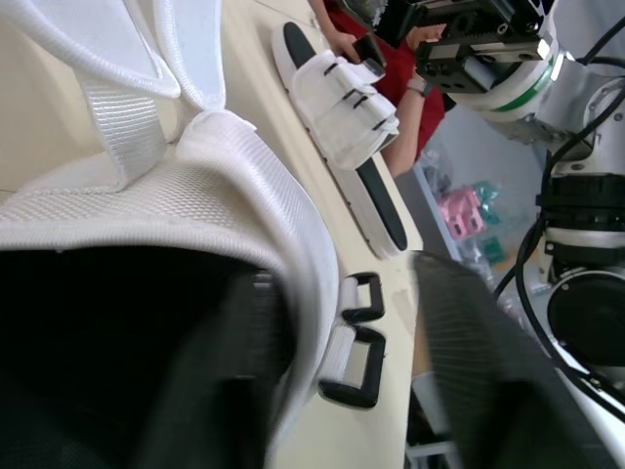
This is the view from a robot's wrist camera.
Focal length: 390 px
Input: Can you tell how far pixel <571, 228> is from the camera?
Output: approx. 10.5 inches
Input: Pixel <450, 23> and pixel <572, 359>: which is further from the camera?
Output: pixel <572, 359>
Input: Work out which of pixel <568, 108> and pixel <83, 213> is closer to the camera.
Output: pixel <83, 213>
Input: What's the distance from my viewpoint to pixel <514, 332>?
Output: approx. 2.7 inches
